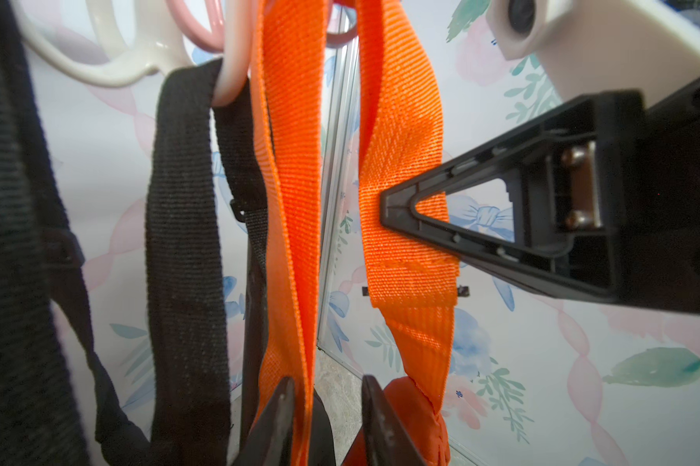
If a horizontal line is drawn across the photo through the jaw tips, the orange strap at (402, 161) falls above it.
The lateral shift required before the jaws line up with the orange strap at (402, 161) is 0.031 m to the right.
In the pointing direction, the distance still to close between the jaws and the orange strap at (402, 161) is 0.050 m.
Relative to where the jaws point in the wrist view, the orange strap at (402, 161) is 0.065 m up.
